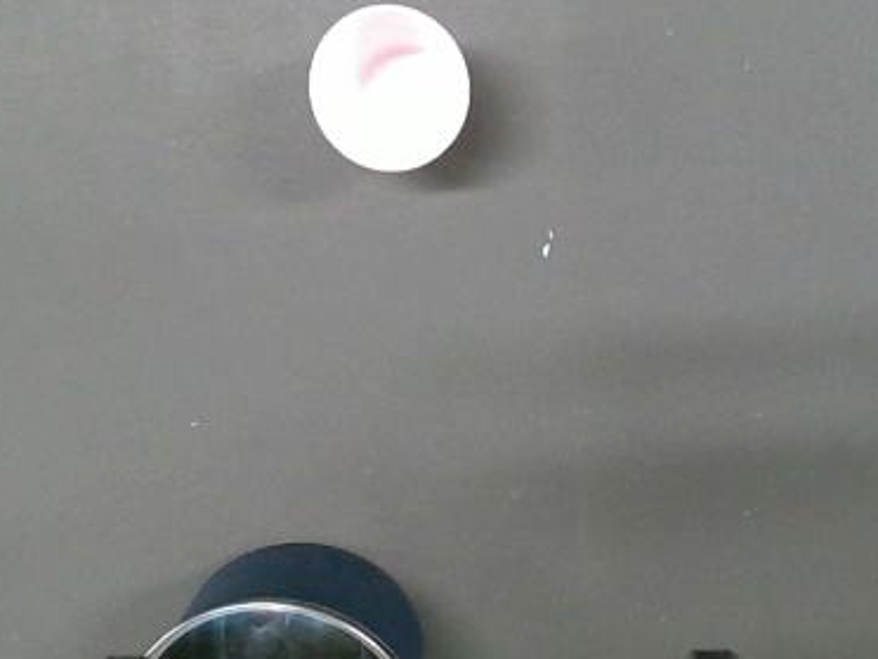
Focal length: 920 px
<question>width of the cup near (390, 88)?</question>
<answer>0.080 m</answer>
